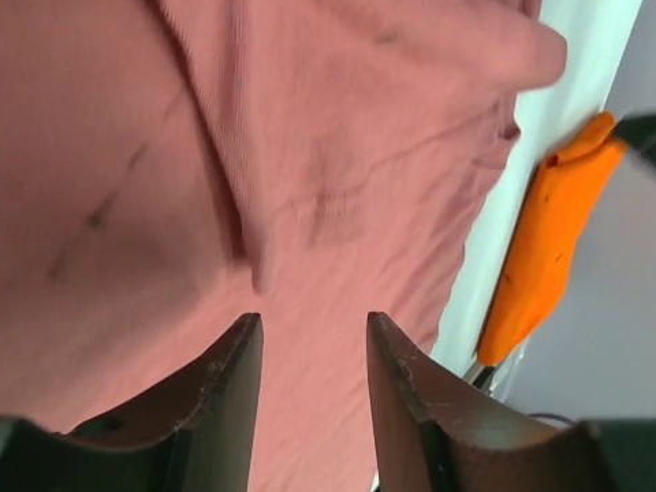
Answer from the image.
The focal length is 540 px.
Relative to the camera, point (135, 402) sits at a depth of 85 millimeters.
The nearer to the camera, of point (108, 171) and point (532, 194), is point (108, 171).
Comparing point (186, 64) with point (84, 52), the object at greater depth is point (186, 64).
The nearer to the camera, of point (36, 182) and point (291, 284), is point (36, 182).
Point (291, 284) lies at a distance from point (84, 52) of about 107 millimeters.
